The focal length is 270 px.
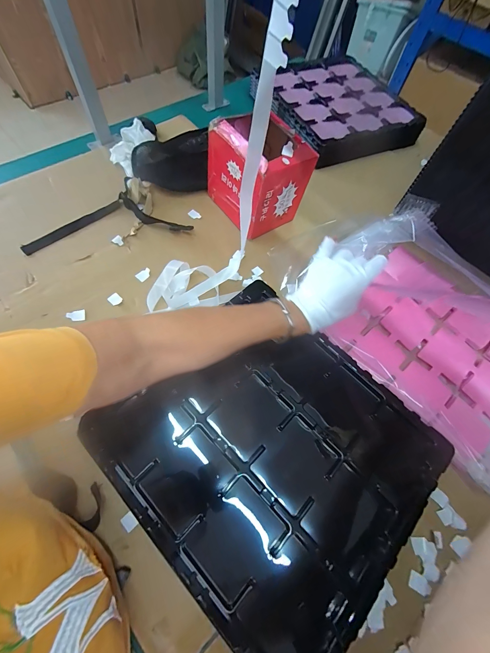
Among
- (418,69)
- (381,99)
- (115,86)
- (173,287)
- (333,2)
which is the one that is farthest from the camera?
(115,86)

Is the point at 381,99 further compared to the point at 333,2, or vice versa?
the point at 333,2

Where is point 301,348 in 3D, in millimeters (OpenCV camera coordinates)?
(96, 37, 469)

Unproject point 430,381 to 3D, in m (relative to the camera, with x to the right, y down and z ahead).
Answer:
(0.292, 0.086, 0.432)

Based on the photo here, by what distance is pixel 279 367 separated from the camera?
48.4 cm

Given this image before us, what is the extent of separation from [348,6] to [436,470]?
81.64 inches

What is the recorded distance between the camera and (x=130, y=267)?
49.6 cm

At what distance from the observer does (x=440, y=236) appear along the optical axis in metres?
0.54

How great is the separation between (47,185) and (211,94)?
1.555 ft

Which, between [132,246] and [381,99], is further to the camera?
[381,99]

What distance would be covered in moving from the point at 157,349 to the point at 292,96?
0.76 metres

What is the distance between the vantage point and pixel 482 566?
0.18 meters

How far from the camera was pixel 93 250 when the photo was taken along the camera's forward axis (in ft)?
1.63

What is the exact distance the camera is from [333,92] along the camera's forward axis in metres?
0.70

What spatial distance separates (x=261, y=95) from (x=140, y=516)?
0.47 m

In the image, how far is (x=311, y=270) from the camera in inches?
14.96

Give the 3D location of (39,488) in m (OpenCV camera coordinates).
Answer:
(-0.237, 0.186, 0.315)

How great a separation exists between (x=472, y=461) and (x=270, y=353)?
0.31 m

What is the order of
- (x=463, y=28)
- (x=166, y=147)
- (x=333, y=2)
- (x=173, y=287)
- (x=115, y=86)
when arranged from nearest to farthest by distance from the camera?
(x=173, y=287)
(x=166, y=147)
(x=463, y=28)
(x=333, y=2)
(x=115, y=86)

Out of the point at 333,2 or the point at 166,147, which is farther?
the point at 333,2

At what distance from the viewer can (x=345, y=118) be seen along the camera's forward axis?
66.1 centimetres

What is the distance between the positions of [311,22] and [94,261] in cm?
188.3

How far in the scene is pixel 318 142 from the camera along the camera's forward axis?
2.008 feet
